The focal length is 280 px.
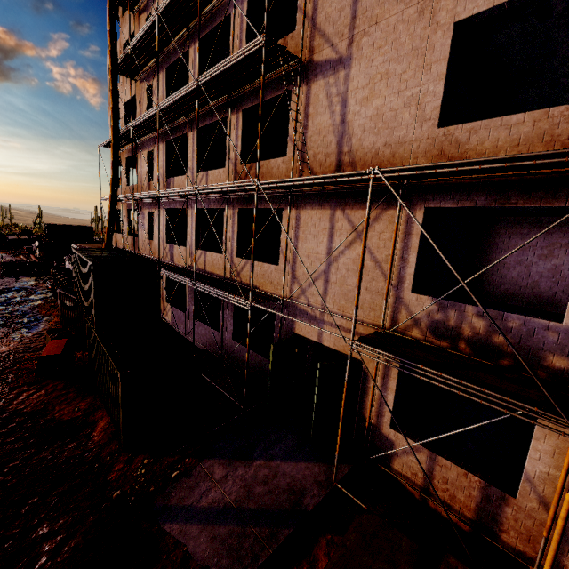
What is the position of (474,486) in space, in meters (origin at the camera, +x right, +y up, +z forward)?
(4.52, -4.81, 6.77)

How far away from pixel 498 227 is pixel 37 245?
5299cm

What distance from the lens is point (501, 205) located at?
19.7 ft

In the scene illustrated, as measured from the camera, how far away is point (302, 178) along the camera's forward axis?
7.58 meters

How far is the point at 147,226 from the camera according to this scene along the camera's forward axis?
2073 centimetres

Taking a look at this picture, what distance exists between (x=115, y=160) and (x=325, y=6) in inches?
568

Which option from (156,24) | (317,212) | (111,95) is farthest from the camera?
(111,95)

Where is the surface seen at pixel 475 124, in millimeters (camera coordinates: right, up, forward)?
(4174, 3493, 6227)

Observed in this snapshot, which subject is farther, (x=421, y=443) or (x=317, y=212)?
(x=317, y=212)

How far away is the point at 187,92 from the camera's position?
11703 mm

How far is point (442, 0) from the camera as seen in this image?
6492 millimetres

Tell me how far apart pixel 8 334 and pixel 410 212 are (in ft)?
70.8

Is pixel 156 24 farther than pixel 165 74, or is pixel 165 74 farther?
pixel 165 74

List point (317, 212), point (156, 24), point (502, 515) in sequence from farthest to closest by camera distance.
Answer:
point (156, 24) → point (317, 212) → point (502, 515)

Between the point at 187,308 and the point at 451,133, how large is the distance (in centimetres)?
1508

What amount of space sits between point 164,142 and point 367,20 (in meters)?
13.8

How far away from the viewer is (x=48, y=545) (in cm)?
592

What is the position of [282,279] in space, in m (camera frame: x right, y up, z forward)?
(-0.09, 0.19, 10.97)

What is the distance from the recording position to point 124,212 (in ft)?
80.0

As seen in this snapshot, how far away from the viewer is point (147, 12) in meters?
18.0

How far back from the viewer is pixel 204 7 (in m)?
12.6

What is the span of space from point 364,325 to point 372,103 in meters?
6.29

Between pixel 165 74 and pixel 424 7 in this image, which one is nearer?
pixel 424 7
